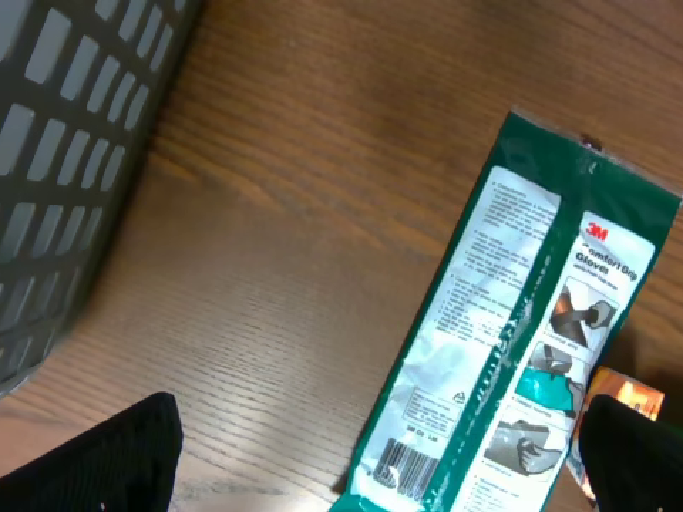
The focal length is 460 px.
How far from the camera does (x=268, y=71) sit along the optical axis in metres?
0.313

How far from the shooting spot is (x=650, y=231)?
30.5 cm

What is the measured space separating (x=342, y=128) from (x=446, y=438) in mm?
219

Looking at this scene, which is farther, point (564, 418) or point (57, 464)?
point (564, 418)

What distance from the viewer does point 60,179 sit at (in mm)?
214

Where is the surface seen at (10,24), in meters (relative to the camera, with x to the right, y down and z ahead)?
(-0.104, -0.073, 0.153)

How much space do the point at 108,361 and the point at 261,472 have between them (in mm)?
127

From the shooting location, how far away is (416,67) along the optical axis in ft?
1.020

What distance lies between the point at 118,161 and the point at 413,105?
0.185 metres

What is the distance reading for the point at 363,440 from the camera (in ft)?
1.017

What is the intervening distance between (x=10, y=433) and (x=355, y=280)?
251 millimetres

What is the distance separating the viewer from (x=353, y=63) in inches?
12.27

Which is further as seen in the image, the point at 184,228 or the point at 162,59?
the point at 184,228

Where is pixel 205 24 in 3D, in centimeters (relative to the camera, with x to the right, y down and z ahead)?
(-8.9, -15.3, 31.3)

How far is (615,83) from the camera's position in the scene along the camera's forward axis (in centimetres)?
30.8

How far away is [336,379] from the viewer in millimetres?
318

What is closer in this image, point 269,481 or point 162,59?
point 162,59
